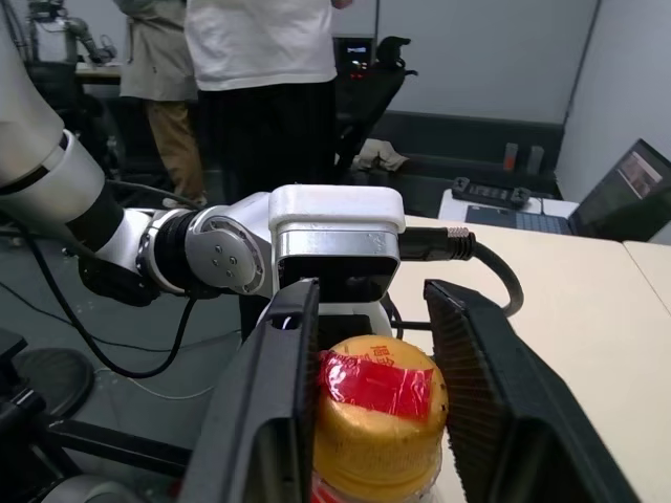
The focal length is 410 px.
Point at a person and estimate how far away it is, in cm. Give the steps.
Position in the image: (262, 62)
Edges: (200, 101), (333, 101)
Size in pixels = 333 - 200 = 133 px
Physical size ≈ 30.2 cm
Distance = focal length * physical size / size in pixels = 410 * 30.2 / 133 = 93.1 cm
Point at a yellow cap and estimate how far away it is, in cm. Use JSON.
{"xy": [379, 418], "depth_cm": 7.8}
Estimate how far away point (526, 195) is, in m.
1.03
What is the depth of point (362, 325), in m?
0.15
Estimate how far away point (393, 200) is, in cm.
14.4
